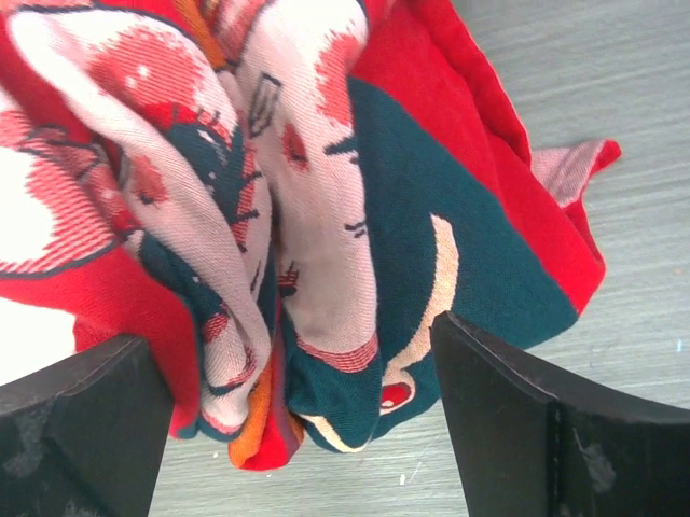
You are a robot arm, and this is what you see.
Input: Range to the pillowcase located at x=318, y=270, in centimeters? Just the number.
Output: 17.3
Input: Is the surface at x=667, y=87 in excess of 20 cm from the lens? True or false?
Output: true
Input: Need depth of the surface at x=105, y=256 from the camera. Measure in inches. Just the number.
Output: 4.3
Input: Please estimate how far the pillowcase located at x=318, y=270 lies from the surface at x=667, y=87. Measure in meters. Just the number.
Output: 0.321
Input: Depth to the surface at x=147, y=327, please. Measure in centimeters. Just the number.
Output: 11.7
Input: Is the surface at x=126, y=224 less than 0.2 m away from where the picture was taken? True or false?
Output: true
